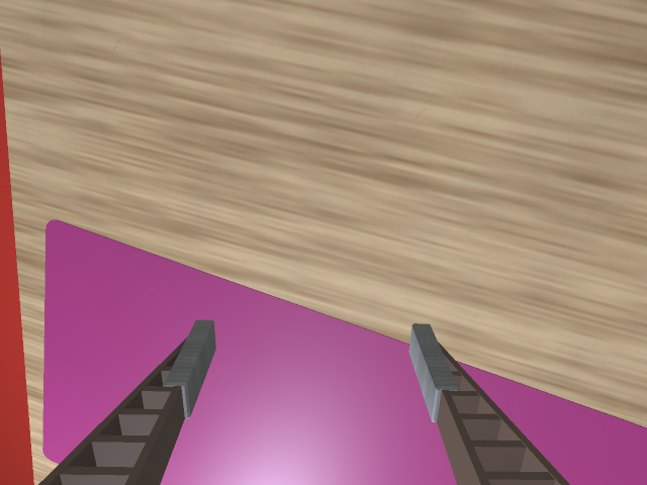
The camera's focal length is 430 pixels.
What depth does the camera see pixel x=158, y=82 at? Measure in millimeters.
Estimated at 213 mm.

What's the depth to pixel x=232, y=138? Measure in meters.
Its depth is about 0.215 m.

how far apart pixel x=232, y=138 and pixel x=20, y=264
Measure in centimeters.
It comes to 16.9 cm.

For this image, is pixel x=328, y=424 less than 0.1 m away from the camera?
No

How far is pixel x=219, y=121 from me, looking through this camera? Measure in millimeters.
Approximately 213 mm.

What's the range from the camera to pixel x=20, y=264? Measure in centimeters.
Around 27.2 cm.

